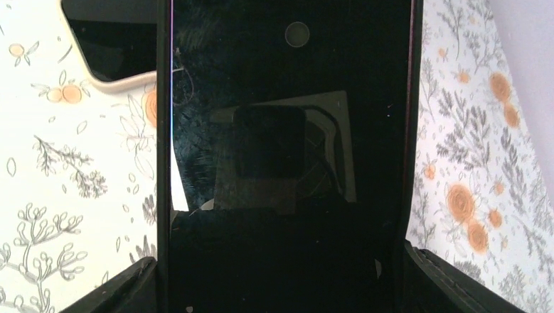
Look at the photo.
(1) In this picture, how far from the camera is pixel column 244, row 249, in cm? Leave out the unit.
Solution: 8.7
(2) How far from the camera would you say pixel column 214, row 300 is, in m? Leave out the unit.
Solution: 0.087
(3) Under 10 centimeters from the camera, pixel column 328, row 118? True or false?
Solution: True.
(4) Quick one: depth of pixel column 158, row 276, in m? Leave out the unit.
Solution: 0.087
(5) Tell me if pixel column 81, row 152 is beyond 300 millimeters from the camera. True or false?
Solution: False.
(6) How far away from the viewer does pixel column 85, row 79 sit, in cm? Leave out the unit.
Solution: 21.4
